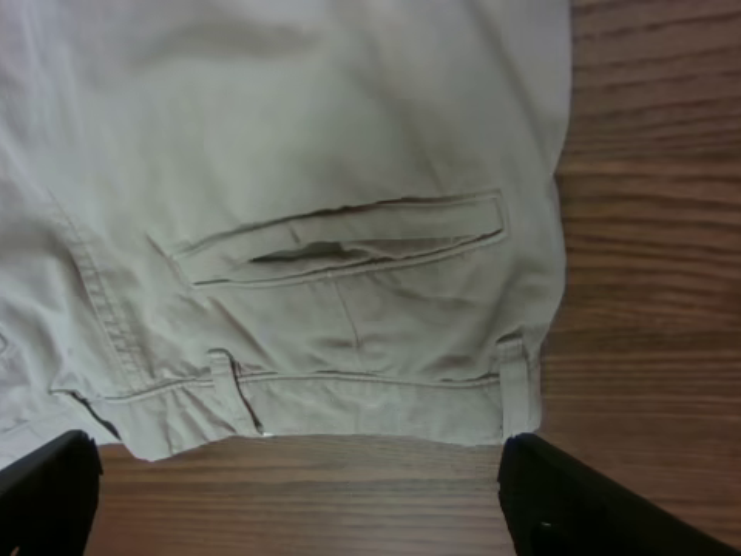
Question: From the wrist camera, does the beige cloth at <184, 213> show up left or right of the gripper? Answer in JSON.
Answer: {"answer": "left"}

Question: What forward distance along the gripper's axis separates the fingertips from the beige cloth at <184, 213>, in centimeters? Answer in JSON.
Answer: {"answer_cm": 15.9}

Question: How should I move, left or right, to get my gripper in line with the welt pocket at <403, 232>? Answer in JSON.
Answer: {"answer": "right"}

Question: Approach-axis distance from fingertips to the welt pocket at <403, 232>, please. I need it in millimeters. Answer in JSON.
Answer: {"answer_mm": 136}

